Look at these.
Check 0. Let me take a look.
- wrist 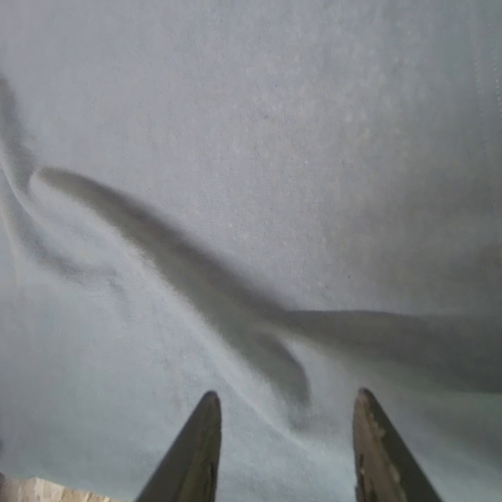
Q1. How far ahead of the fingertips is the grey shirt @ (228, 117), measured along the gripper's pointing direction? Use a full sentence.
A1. Along the tool axis, the grey shirt @ (228, 117) sits beyond the tool tip by 4.6 in.

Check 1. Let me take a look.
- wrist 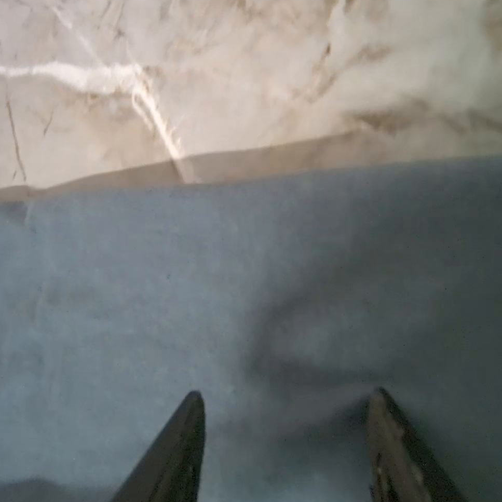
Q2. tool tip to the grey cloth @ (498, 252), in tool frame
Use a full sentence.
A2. Measured from the fingertips in the gripper frame, the grey cloth @ (498, 252) lies 2.2 in right, 1.5 in up and 0.6 in forward.

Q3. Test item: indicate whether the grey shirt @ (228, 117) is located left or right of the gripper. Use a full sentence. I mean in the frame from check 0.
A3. To grasp the grey shirt @ (228, 117), the jaws have to slide left.

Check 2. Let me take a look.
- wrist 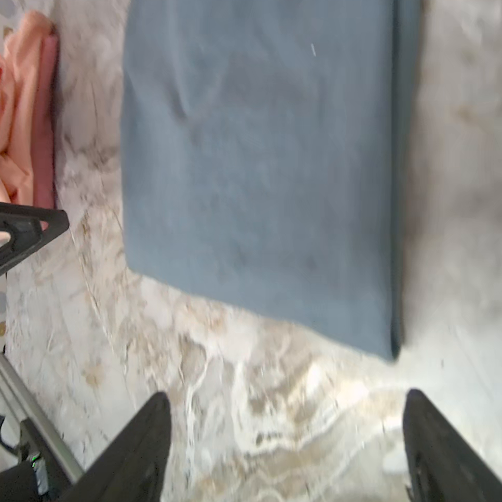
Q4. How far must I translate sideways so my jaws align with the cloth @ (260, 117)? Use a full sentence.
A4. The horizontal offset in the image from the tool tip to the cloth @ (260, 117) is 0.5 in left.

